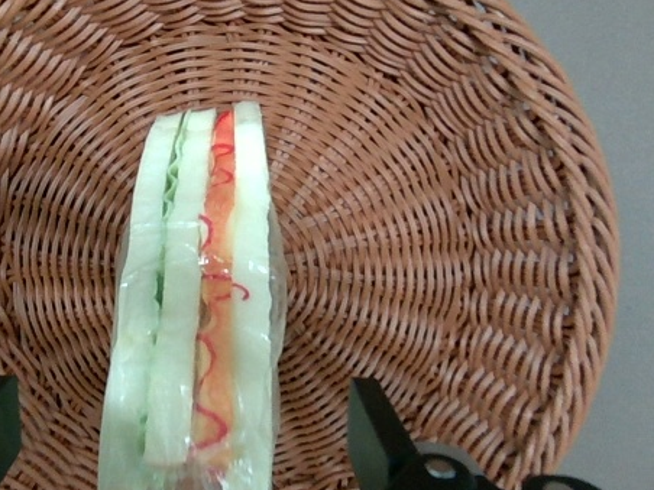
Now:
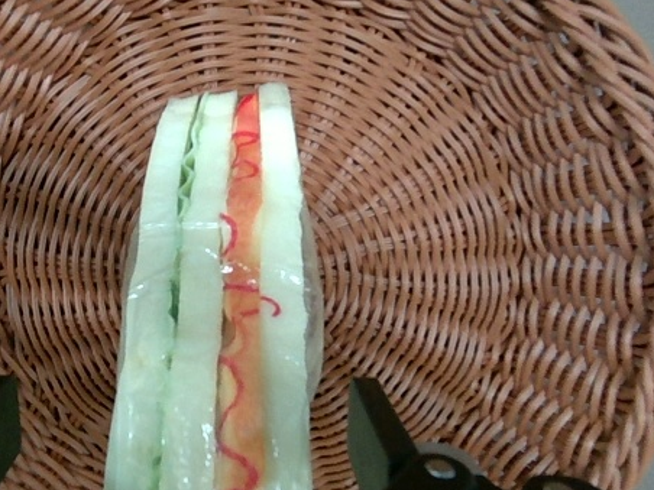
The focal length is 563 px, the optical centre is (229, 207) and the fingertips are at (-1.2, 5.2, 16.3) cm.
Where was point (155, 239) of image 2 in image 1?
[143, 236]
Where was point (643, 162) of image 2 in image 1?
[563, 167]
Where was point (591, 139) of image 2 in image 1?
[522, 147]
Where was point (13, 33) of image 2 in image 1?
[20, 61]
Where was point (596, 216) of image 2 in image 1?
[531, 214]
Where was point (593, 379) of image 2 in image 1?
[532, 358]
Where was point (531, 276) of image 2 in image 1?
[481, 270]
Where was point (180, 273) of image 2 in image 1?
[164, 265]
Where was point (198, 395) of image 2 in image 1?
[178, 362]
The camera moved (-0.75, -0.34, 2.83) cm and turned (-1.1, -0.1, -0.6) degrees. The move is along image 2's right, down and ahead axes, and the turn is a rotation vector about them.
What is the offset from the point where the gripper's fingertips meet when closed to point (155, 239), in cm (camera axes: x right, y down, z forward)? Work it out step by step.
Same point in image 1: (143, 236)
Lens distortion: small
Without the rotation = (143, 236) rotated by (1.1, 0.1, 0.6) degrees = (144, 224)
Disparity in y = 224 - 239 = -15 px
Pixels from centre = 224 - 207 = 17 px
Depth = (focal length * move down - pixels from centre * move ahead) / disparity = (563 * (-0.34) - 17 * 2.83) / (-15) = (-191.42 - 48.11) / (-15) = -239.53 / (-15) = 16.0 cm
Right of the camera = (x - centre x) * depth / focal length = (155 - 229) * 16.0 / 563 = -2.1 cm
Down from the camera = (y - centre y) * depth / focal length = (239 - 207) * 16.0 / 563 = 0.9 cm
Offset = (right, down, depth) - fingertips = (-2.1, 0.9, 16.0) - (-1.2, 5.2, 16.3) = (-0.9, -4.3, -0.3) cm
Between the fingers? no
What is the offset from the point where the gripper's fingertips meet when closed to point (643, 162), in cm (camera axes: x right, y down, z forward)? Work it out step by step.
Same point in image 1: (563, 167)
Lens distortion: small
Without the rotation = (563, 167) rotated by (1.1, 0.1, 0.6) degrees = (565, 160)
Disparity in x = 565 - 643 = -78 px
Pixels from centre = 565 - 229 = 336 px
Depth = (focal length * move right - pixels from centre * move ahead) / disparity = (563 * (-0.75) - 336 * 2.83) / (-78) = (-422.25 - 950.88) / (-78) = -1373.13 / (-78) = 17.6 cm
Right of the camera ~ 13.1 cm
Down from the camera ~ -1.4 cm
Offset = (right, down, depth) - fingertips = (13.1, -1.4, 17.6) - (-1.2, 5.2, 16.3) = (14.3, -6.6, 1.3) cm
Between the fingers? no
